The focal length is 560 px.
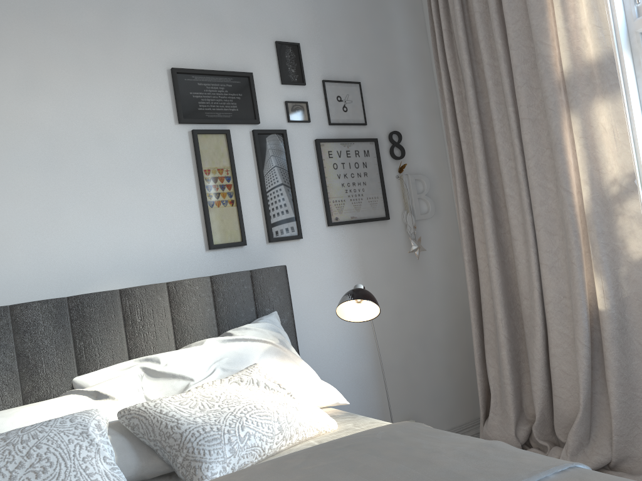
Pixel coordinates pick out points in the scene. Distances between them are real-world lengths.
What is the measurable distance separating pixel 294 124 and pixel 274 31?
441 mm

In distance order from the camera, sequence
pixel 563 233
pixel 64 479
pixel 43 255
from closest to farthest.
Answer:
1. pixel 64 479
2. pixel 43 255
3. pixel 563 233

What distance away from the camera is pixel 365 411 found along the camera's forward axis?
261 centimetres

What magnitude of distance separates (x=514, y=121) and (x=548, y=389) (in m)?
1.15

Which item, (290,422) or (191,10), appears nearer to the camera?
(290,422)

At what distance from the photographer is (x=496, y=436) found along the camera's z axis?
97.9 inches

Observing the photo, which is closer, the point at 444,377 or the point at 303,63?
the point at 303,63

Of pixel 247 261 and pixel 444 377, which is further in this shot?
pixel 444 377

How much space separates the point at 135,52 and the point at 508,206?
1690 mm

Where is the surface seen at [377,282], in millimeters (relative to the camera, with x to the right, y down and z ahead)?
(279, 158, 2729)

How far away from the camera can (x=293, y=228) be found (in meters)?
2.50

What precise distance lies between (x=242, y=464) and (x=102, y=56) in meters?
1.64

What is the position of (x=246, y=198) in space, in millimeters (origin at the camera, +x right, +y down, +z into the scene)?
(-324, -225, 2407)

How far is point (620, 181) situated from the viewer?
2.06 m

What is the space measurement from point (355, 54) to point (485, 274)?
1269 mm

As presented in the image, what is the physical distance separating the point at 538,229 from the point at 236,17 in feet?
5.27

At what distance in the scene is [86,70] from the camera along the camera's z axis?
6.94 ft

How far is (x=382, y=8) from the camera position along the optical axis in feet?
9.62

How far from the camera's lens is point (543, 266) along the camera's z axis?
230 cm

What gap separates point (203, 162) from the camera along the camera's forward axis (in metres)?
2.31

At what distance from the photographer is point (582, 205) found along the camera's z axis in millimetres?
2212

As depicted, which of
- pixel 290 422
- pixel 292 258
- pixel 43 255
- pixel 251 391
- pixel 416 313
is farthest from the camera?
pixel 416 313

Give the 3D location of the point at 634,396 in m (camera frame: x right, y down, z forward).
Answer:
(1.18, 0.55, 2.10)
